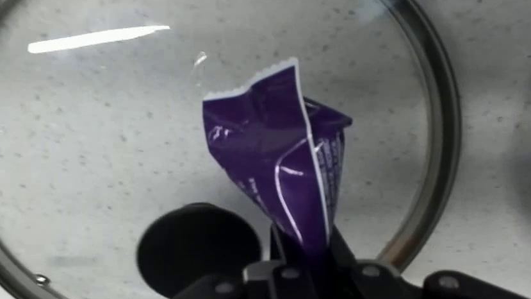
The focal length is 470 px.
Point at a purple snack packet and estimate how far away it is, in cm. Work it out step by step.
Location: (273, 130)
Endpoints: (245, 192), (335, 110)
Span in the image = sqrt((335 - 245)^2 + (192 - 110)^2) = 122 px
True span ≈ 3.7 cm
Distance from the camera = focal length * true span / span in the image = 470 * 3.7 / 122 = 14.3 cm
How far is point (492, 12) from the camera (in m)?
0.22
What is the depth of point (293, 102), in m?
0.14
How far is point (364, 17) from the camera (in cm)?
22.0
